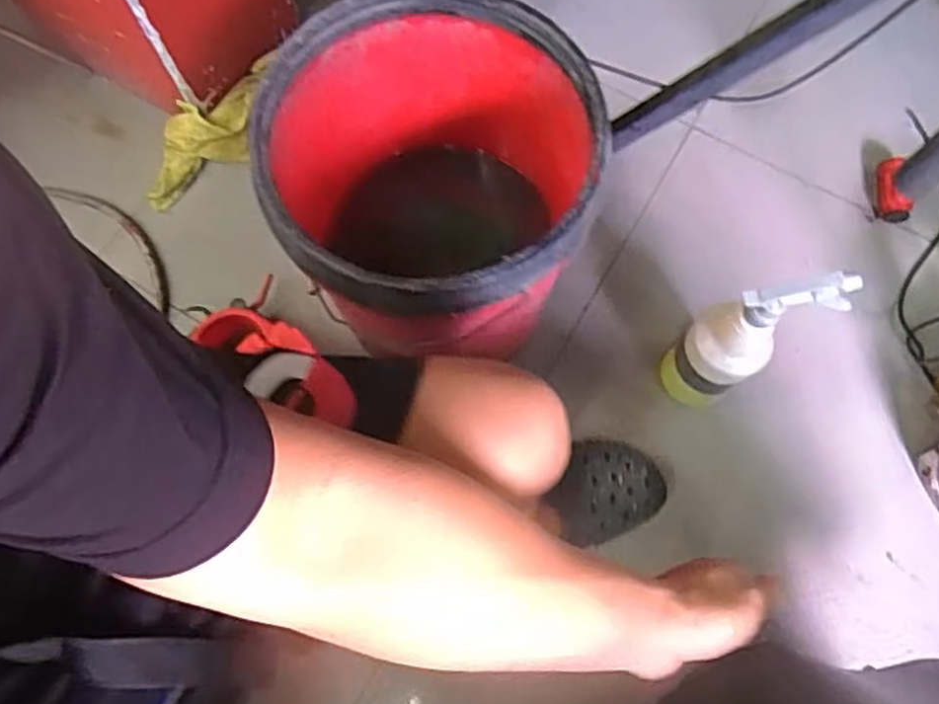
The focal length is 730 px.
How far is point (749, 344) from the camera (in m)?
0.76
